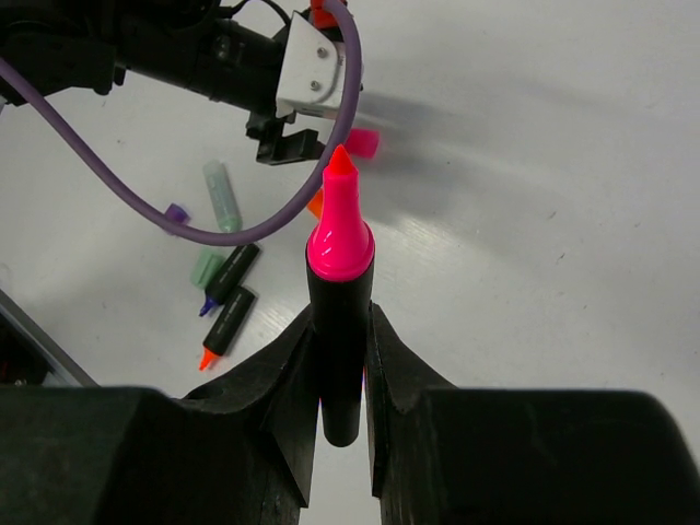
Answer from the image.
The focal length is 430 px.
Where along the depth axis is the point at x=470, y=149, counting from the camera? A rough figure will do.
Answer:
Approximately 39 cm.
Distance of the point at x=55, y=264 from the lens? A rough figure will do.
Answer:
Approximately 58 cm.
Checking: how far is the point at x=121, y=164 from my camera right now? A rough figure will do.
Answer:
Approximately 56 cm.
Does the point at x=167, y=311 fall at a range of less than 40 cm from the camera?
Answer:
No.
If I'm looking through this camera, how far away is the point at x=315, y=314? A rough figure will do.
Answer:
Approximately 11 cm.
